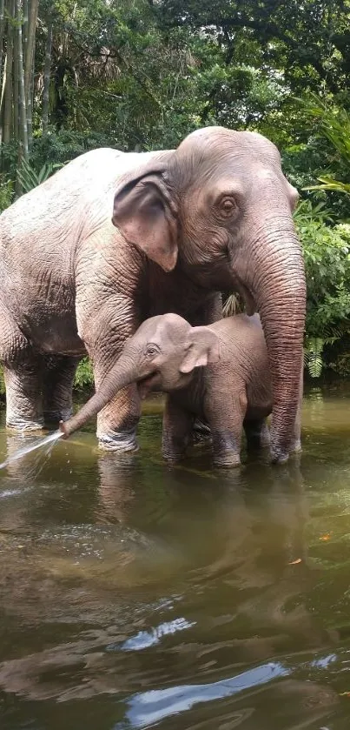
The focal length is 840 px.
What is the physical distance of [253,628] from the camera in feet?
10.1

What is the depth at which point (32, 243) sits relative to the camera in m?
7.10

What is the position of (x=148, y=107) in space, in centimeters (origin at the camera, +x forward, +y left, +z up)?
(1652, 51, 503)

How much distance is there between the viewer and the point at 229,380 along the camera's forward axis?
5902mm

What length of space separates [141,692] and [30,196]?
5657 mm

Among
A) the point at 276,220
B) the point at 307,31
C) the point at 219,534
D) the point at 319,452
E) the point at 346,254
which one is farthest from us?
the point at 307,31

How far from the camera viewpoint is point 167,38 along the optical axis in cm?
1664

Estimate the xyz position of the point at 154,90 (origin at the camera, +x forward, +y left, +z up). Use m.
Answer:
(16.64, 0.41, 5.41)

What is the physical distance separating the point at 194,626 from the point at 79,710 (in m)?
0.71

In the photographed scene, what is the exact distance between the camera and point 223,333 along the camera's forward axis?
610 centimetres

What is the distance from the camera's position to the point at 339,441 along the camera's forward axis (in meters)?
7.04

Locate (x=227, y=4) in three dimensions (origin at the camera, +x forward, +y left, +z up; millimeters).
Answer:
(17281, -1066, 7357)

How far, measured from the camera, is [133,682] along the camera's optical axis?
8.77ft

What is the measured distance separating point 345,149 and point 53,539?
435 inches

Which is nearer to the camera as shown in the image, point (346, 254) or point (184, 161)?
point (184, 161)

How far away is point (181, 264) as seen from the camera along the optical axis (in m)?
5.92

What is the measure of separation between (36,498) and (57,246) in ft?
7.68

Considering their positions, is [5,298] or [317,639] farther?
[5,298]

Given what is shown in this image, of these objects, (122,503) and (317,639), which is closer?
(317,639)

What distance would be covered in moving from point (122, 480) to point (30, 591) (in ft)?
7.19

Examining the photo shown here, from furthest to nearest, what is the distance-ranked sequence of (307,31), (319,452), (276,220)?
(307,31) → (319,452) → (276,220)

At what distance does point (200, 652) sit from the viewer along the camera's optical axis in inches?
114

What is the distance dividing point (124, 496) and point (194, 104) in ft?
40.1
